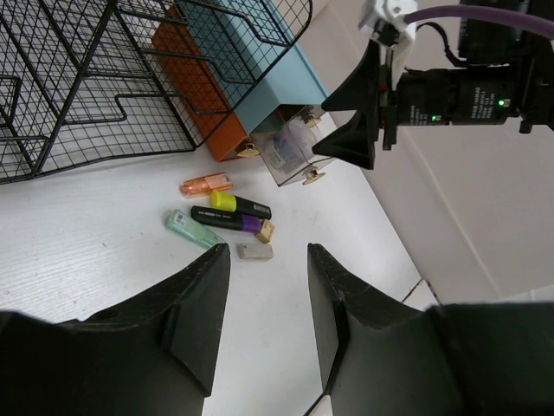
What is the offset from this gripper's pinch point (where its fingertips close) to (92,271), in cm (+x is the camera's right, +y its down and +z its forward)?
(-17.7, 4.1, 17.9)

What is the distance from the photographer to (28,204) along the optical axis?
1.041 ft

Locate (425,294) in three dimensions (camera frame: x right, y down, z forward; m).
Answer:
(0.347, 0.193, 0.801)

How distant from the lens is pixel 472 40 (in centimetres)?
30.0

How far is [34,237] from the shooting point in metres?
0.308

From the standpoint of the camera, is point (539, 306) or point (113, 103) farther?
point (113, 103)

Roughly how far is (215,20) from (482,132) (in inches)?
23.42

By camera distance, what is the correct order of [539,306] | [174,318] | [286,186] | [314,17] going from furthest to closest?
[314,17]
[286,186]
[174,318]
[539,306]

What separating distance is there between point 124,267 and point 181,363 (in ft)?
1.006

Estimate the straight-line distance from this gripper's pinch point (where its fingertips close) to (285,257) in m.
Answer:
0.384

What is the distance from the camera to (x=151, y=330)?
0.203 feet

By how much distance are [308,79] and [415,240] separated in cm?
51.1

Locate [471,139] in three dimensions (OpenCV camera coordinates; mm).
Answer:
(421, -161, 737)

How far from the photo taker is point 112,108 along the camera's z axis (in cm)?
43.2

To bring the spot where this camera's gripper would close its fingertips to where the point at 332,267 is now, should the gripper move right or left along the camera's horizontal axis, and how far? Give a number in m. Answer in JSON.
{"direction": "right", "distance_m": 0.023}

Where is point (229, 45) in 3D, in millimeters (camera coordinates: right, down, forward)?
(-66, -223, 450)

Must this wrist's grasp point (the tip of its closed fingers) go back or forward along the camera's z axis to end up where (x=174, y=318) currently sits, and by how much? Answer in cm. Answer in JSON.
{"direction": "back", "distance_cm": 7.4}

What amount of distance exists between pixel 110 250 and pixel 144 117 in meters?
0.205

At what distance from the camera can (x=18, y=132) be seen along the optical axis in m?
0.340

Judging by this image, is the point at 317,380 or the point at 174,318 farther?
the point at 317,380

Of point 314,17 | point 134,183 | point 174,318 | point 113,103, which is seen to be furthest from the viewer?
point 314,17

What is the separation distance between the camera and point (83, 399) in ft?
0.155

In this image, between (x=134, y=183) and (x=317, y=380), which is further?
(x=317, y=380)

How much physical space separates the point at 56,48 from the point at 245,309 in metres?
0.398

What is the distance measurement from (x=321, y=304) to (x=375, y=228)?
2.374 ft

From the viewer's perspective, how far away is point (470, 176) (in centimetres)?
75.1

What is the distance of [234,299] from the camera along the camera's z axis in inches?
16.91
